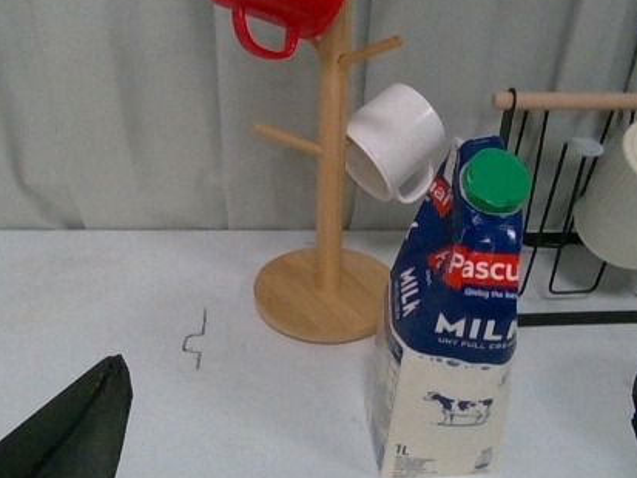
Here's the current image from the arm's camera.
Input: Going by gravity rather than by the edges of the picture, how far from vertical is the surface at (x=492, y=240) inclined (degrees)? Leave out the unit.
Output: 27
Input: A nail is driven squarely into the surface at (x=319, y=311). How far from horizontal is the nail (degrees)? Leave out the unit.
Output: 89
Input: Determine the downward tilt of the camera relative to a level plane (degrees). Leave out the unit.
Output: 33
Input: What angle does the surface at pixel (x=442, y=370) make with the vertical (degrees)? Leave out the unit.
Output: 5
